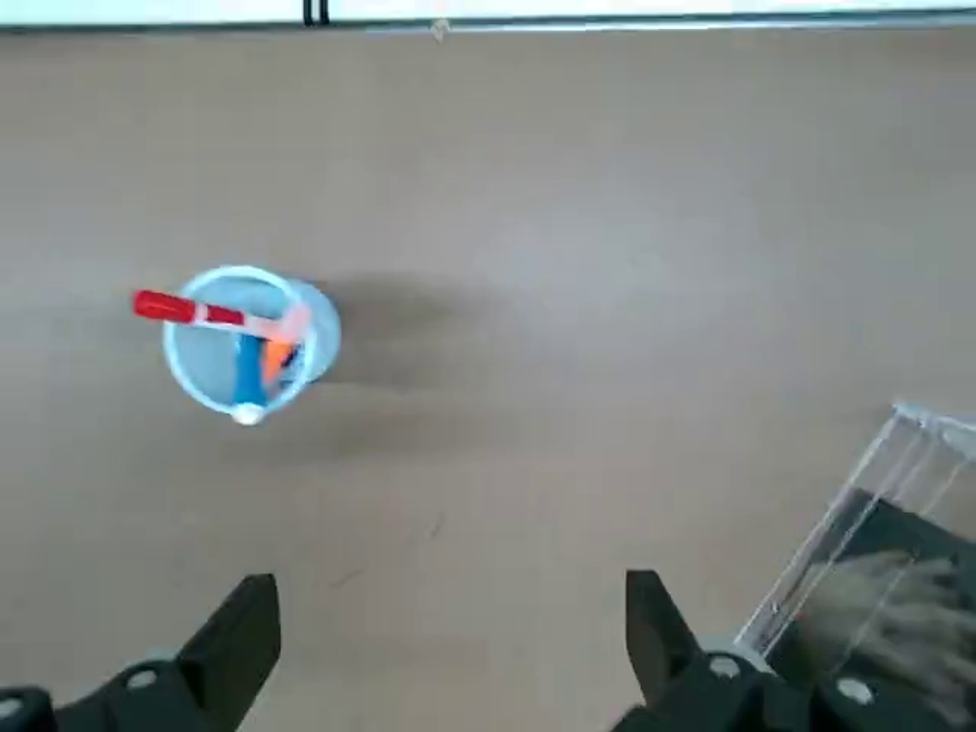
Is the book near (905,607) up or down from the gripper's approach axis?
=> In gripper coordinates, pointing straight at the book near (905,607) requires the gripper to move down.
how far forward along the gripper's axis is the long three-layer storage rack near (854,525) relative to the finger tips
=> 300 mm or so.
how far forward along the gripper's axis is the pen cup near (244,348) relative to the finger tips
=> 234 mm or so.
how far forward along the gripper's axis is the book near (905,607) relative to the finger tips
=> 234 mm or so.
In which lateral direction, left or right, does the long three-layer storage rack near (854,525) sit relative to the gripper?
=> Looks like right.
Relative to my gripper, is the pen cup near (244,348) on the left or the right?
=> Hmm, left.
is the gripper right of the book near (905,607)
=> No
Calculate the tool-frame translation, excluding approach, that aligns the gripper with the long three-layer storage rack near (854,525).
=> The gripper should go 297 mm right and 105 mm down.
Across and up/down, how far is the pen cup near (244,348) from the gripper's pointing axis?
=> To line the gripper up with the pen cup near (244,348) in its own frame, it should move 152 mm left and 41 mm up.
